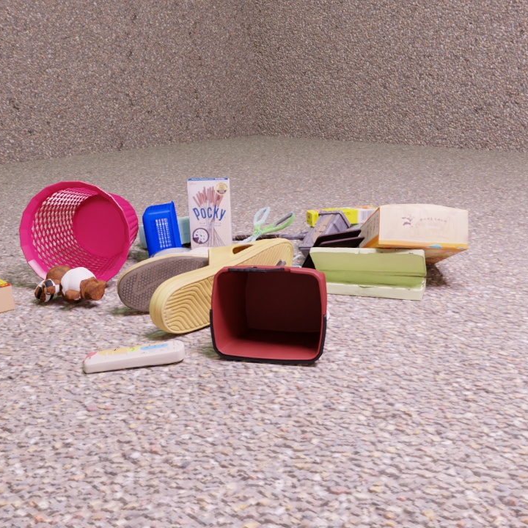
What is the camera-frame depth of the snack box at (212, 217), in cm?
133.2
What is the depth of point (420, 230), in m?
1.104
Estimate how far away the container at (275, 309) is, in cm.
83.2
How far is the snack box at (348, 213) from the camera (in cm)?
140.0
